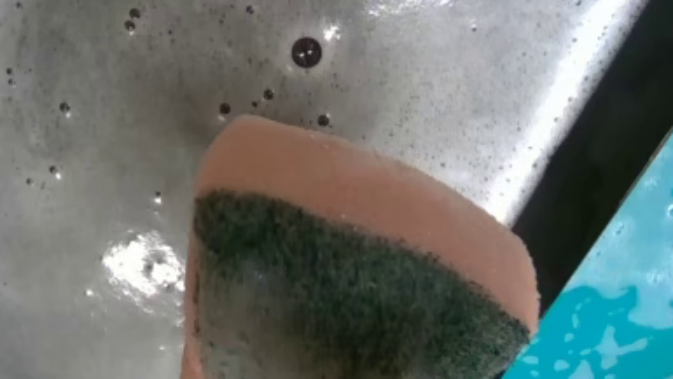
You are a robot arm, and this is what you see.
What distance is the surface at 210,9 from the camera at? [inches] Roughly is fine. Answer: I'd estimate 6 inches.
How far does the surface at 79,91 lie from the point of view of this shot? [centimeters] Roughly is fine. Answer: The camera is 17 centimeters from the surface at 79,91.
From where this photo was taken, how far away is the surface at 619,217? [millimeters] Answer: The depth is 195 millimeters.
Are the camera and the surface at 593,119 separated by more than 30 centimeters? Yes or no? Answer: no
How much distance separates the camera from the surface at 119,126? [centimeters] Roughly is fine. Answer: Its depth is about 17 centimeters.
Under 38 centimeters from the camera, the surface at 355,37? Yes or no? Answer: yes
